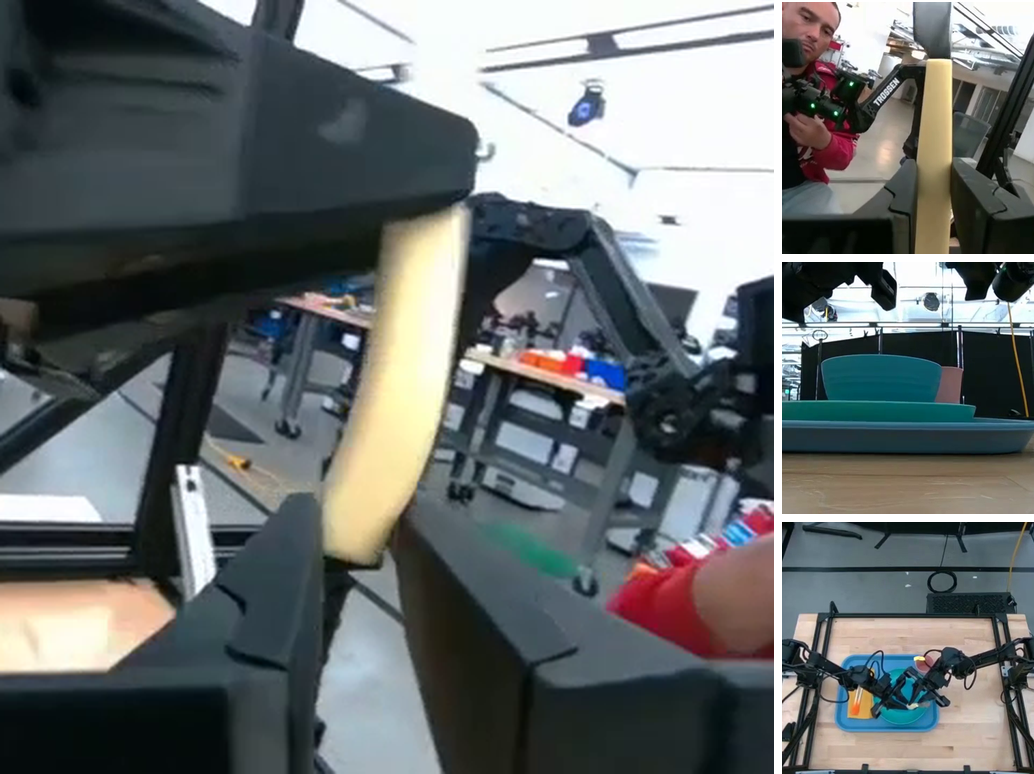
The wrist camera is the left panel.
<question>What's the distance to the pale yellow flat utensil handle at (392, 372) from the camera position? Reply in plain English.</question>
<answer>I'd estimate 9.8 centimetres.</answer>
<question>The pale yellow flat utensil handle at (392, 372) — how wide is it in reality? Reply in plain English.</question>
<answer>It measures about 1.2 centimetres.</answer>
<question>How long is the pale yellow flat utensil handle at (392, 372)? Reply in plain English.</question>
<answer>About 5.3 centimetres, I think.</answer>
